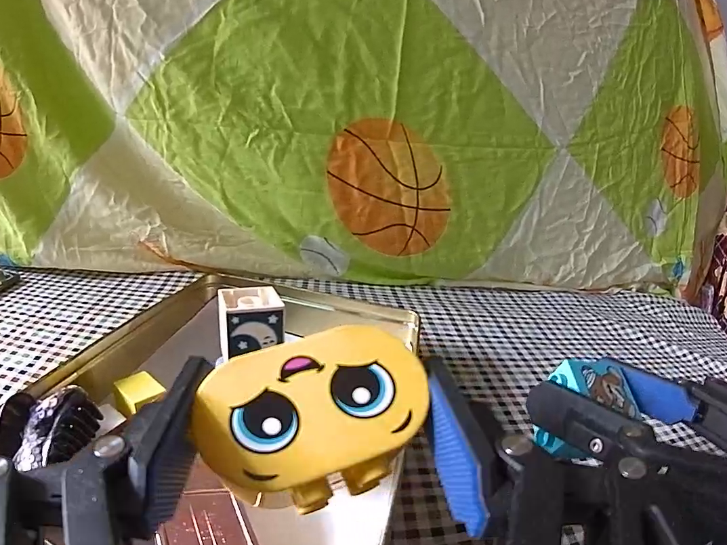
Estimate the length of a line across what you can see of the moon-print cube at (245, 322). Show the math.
Real size ≈ 3.3 cm
Edges: (219, 326), (284, 317)
Size in pixels = √((284 - 219)² + (326 - 317)²) = 66 px
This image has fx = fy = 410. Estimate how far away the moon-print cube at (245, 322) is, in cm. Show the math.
Distance from the camera = focal length · real size / size in pixels = 410 · 3.3 / 66 = 20.5 cm
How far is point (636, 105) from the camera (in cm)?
45.3
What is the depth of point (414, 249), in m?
0.488
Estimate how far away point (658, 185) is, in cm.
49.2
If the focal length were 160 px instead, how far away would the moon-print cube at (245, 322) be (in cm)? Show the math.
Distance from the camera = focal length · real size / size in pixels = 160 · 3.3 / 66 = 8.0 cm
